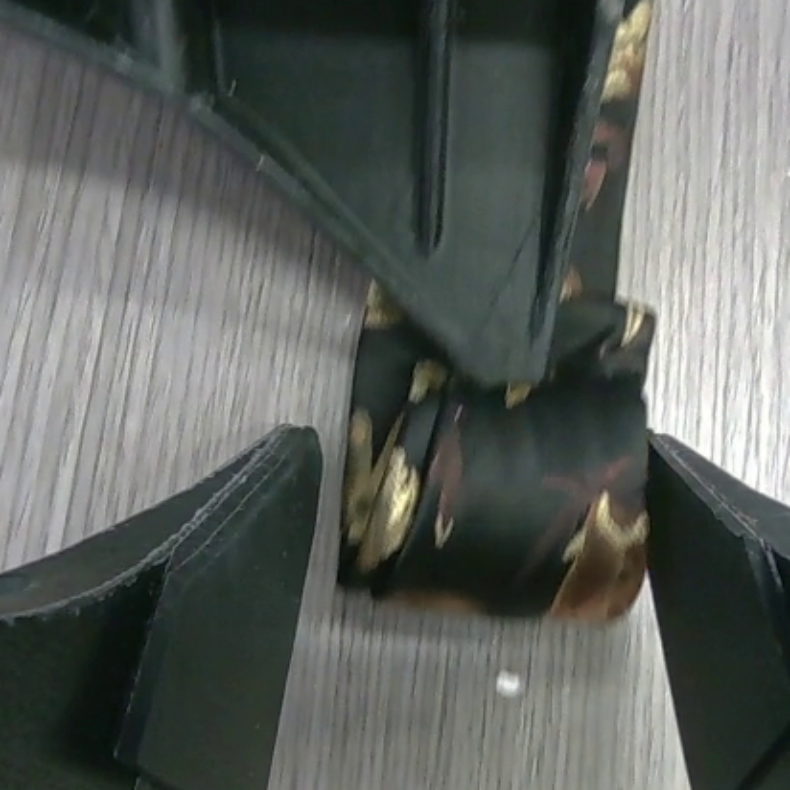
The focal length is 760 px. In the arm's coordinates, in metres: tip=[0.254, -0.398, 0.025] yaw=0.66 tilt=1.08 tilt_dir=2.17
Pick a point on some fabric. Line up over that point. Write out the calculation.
Fabric: pixel (495, 503)
Spot straight below the gripper: (477, 451)
Gap right in the image ~ 0.001 m
Gap up in the image ~ -0.011 m
Image right, in the arm's axes = (cos(yaw), sin(yaw)) = (cos(0.66), sin(0.66)) = (0.790, 0.613)
Image up, in the arm's axes = (-sin(yaw), cos(yaw)) = (-0.613, 0.790)
Move = gap right * image right + gap up * image up = 0.001 * (0.790, 0.613) + (-0.011) * (-0.613, 0.790) = (0.008, -0.008) m
Goal = tip + move = (0.254, -0.398) + (0.008, -0.008) = (0.262, -0.406) m
Distance to move = sqrt(0.008**2 + (-0.008)**2) = 0.011 m
Lined up before the move (within 0.02 m)? 0.011 < 0.02, so yes
